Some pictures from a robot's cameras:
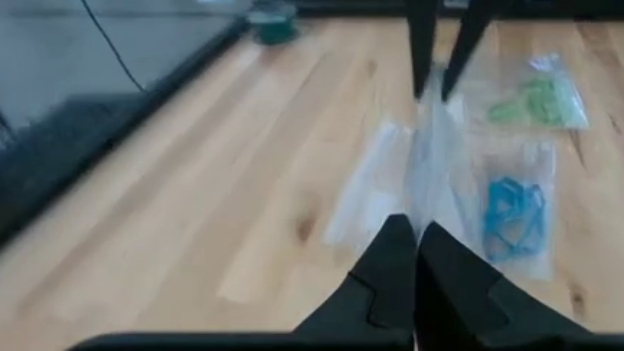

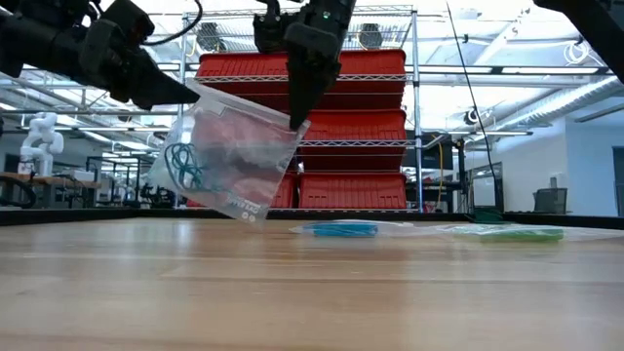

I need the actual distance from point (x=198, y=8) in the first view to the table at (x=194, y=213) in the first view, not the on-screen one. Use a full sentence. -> distance from point (x=198, y=8) in the first view to the table at (x=194, y=213) in the first view is roughly 10.2 feet
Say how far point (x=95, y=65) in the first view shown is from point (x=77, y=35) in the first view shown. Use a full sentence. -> A string stretched from point (x=95, y=65) in the first view shown to point (x=77, y=35) in the first view shown would measure 2.1 feet.
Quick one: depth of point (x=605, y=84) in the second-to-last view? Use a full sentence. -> The depth of point (x=605, y=84) in the second-to-last view is 1.5 feet.
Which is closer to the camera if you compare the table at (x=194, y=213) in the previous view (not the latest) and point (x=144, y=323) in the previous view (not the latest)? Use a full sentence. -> Between the table at (x=194, y=213) in the previous view (not the latest) and point (x=144, y=323) in the previous view (not the latest), the one closer to the camera is point (x=144, y=323) in the previous view (not the latest).
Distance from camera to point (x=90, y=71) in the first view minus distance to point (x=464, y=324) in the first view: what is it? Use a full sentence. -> Along the viewing axis, point (x=90, y=71) in the first view lies beyond point (x=464, y=324) in the first view by 8.2 feet.
